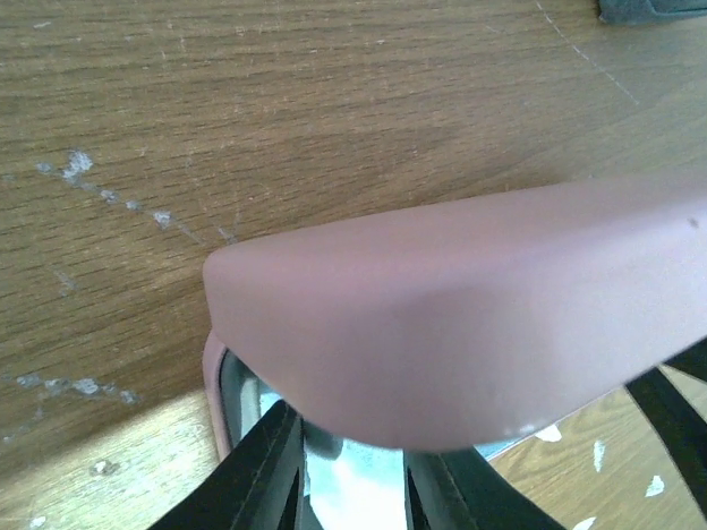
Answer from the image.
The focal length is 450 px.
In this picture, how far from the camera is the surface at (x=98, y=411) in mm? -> About 94 millimeters.
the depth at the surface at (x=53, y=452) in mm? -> About 91 millimeters.
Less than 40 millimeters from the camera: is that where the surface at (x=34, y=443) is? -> No.
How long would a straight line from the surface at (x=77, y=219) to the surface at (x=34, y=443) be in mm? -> About 47 millimeters.
